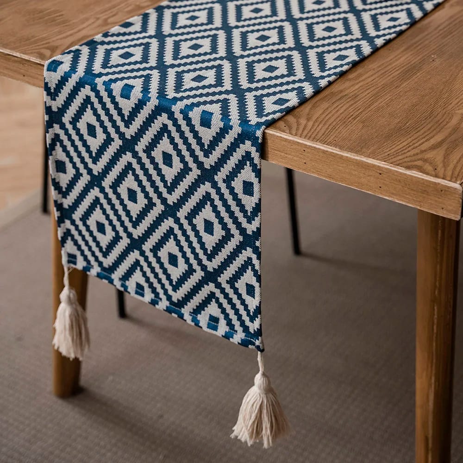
### The white tassel at (261, 413): how wide?
About 7 centimeters

### The wooden table leg at (78, 283): how wide?
About 6 centimeters

### Work out how long the white tassel at (261, 413) is.
About 13 centimeters

### Range to the white tassel at (261, 413)?
About 161 centimeters

